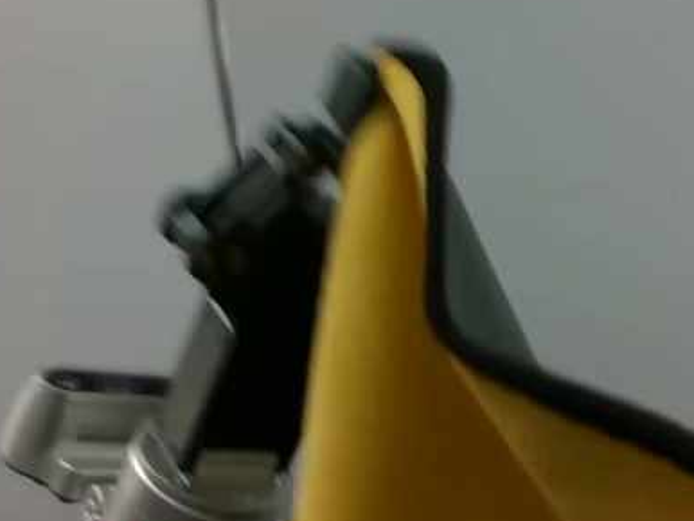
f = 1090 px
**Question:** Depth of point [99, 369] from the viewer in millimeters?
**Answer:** 729 millimetres

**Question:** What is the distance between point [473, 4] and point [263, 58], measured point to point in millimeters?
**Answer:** 152 millimetres

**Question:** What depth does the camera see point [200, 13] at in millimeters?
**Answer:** 765 millimetres

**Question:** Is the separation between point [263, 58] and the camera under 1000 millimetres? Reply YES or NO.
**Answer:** YES

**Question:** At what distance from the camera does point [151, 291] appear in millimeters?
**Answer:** 736 millimetres

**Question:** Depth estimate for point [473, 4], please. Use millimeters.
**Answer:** 769 millimetres

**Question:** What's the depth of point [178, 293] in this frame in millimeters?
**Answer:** 737 millimetres

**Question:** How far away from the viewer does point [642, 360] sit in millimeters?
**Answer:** 729 millimetres

